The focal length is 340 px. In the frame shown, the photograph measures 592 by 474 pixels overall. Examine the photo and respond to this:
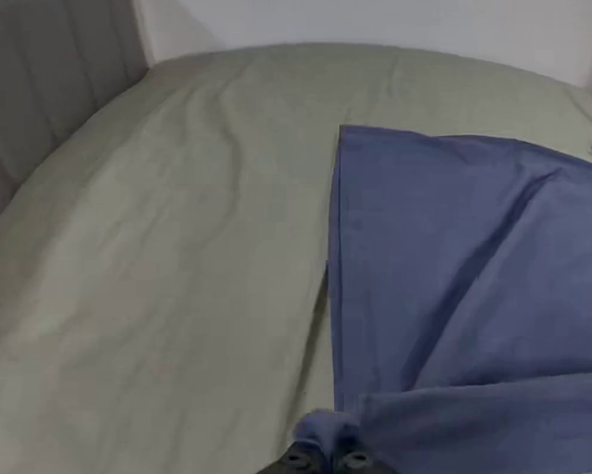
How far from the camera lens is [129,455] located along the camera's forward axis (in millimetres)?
180

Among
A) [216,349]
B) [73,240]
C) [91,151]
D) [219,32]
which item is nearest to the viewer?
[216,349]

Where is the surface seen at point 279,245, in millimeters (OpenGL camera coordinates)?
(-15, -7, -307)

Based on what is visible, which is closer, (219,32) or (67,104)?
(67,104)

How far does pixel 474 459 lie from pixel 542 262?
20.2 centimetres

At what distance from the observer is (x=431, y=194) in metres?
0.339

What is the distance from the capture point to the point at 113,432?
0.192 meters

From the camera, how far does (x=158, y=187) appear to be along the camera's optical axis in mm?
394

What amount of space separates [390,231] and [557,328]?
0.171 metres

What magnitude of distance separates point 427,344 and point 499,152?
1.027 feet

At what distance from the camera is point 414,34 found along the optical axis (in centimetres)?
83.4

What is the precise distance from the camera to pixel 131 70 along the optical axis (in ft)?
2.631

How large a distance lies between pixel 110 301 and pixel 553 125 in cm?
74.5

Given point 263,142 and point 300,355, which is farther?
point 263,142

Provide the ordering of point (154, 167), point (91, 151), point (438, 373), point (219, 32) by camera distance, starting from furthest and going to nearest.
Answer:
1. point (219, 32)
2. point (91, 151)
3. point (154, 167)
4. point (438, 373)

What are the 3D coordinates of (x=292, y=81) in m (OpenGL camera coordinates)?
(-0.011, 0.302, -0.620)

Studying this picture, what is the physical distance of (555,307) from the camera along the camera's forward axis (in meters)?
0.227

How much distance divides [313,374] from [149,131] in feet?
1.574

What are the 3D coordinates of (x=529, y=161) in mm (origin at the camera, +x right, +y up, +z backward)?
(303, 114, -376)

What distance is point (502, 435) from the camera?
154 millimetres

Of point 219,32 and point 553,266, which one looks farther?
point 219,32

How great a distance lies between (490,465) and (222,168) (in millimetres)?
397

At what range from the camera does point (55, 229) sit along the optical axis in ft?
1.195
